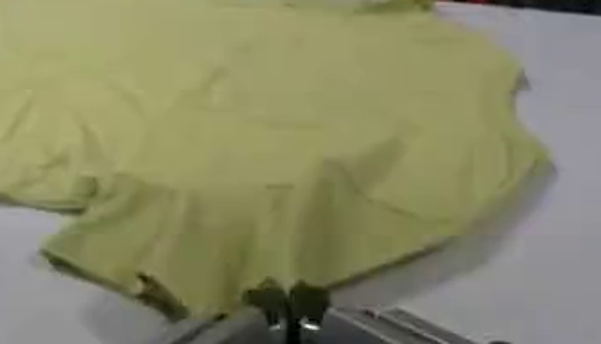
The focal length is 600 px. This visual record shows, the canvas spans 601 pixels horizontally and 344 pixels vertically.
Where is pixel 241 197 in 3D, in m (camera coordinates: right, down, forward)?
(-0.031, 0.014, 0.312)

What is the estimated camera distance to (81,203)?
0.997 feet

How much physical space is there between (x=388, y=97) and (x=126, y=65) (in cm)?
20.7

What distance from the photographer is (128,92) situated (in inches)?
16.63

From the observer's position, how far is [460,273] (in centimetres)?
28.0

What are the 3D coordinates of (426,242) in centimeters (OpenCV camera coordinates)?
(6.1, 3.5, 29.6)

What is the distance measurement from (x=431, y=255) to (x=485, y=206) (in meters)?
0.056

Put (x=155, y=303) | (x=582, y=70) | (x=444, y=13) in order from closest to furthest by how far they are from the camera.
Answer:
(x=155, y=303)
(x=582, y=70)
(x=444, y=13)

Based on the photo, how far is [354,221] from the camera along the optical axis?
0.305 meters

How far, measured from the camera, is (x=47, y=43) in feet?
1.616

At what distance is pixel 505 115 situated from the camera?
426mm

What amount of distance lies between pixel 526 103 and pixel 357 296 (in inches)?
10.46

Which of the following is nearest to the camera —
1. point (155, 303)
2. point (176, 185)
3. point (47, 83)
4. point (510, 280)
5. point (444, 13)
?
point (155, 303)

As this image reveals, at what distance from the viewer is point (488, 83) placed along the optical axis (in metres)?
0.474

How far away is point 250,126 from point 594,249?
0.212 metres

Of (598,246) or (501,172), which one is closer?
(598,246)

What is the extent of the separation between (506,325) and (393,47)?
1.100 ft

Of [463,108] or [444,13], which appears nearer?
[463,108]

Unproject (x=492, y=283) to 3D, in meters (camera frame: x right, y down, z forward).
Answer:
(0.087, 0.051, 0.276)

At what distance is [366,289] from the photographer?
0.876ft

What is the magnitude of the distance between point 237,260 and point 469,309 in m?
0.104

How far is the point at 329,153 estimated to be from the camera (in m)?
0.362

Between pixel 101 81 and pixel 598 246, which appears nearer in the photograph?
pixel 598 246
